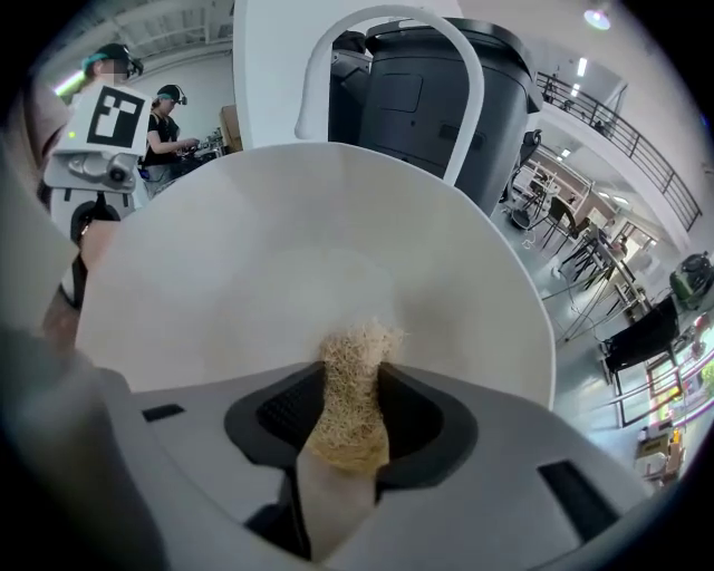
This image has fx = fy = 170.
(1) distance camera the point at <432, 143>
[A] 383 mm [B] 54 mm [C] 104 mm [D] 200 mm
Solution: [A]
(2) distance camera the tan scrubbing sponge at <351, 390>
[A] 90 mm [B] 43 mm
Solution: [A]
(3) distance camera the point at <379, 385>
[A] 93 mm [B] 42 mm [C] 63 mm [D] 139 mm
Solution: [A]
